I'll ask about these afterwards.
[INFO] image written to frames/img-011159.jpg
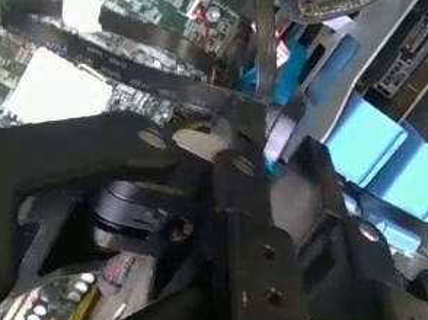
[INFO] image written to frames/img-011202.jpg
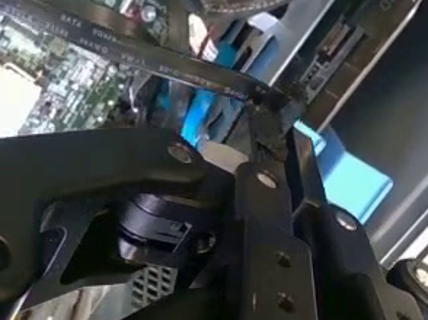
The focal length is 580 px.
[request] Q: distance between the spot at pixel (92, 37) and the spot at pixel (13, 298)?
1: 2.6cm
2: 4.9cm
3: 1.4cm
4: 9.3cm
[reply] 4: 9.3cm
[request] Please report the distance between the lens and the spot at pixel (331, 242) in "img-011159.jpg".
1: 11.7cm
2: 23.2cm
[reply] 1: 11.7cm
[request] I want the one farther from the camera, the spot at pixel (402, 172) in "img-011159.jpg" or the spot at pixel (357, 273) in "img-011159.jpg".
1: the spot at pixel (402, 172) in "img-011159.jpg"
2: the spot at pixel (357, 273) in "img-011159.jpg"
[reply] 1: the spot at pixel (402, 172) in "img-011159.jpg"
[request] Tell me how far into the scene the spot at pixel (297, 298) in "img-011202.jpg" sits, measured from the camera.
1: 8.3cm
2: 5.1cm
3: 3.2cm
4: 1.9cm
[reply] 1: 8.3cm
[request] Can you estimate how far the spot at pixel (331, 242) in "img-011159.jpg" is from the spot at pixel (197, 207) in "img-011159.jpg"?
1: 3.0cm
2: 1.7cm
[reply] 1: 3.0cm
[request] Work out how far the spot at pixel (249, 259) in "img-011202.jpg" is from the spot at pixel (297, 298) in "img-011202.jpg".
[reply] 0.9cm
